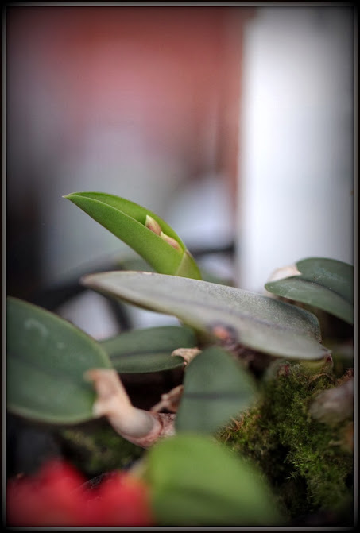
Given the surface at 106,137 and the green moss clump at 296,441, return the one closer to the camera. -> green moss clump at 296,441
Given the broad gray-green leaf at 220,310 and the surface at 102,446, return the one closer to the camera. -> broad gray-green leaf at 220,310
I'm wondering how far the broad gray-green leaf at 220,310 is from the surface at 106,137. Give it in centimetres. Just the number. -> 12.9
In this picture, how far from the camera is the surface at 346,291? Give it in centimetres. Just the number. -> 17.2
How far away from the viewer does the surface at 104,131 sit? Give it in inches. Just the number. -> 10.1
